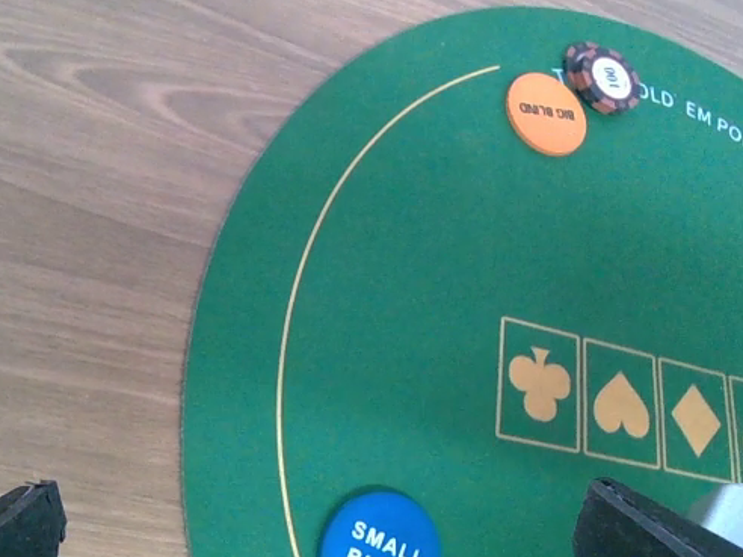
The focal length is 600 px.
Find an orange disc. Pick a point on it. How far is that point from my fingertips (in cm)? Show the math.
Where the fingertips would meet: pixel (316, 520), depth ≈ 9.5 cm
Orange disc: pixel (547, 116), depth ≈ 31.4 cm
Ahead = object depth - fingertip depth = 31.4 - 9.5 = 21.9 cm
Right of the fingertips ≈ 12.5 cm
Down from the fingertips ≈ -13.6 cm
Distance = sqrt(ahead^2 + right^2 + down^2) = sqrt(21.9^2 + 12.5^2 + (-13.6)^2) = 28.6 cm
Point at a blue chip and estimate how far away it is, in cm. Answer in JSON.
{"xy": [379, 544], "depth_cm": 22.1}
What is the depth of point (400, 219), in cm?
27.1
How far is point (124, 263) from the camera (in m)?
0.230
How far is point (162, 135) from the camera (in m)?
0.250
